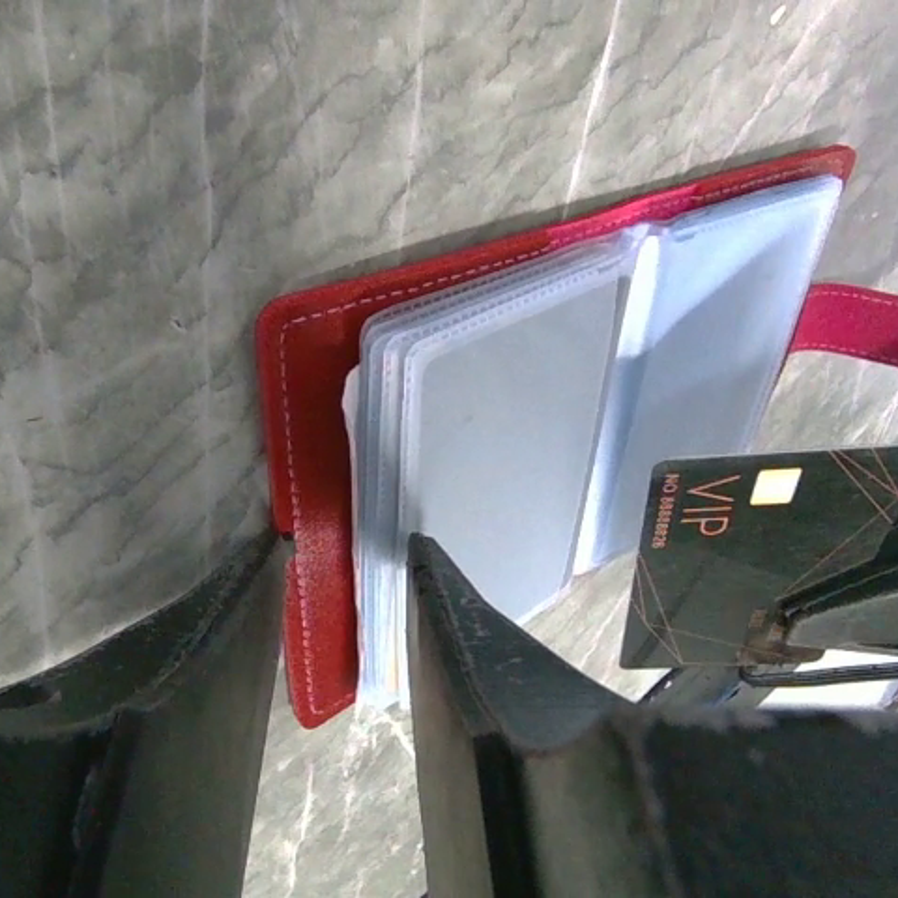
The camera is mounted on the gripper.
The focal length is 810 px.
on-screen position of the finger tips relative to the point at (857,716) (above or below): Above.
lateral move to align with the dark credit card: Right 3.6 inches.
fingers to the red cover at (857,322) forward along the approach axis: 3.6 inches.
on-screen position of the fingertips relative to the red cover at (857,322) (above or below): Below.
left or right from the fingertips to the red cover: Right.
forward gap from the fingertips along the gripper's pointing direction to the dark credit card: 0.8 inches.
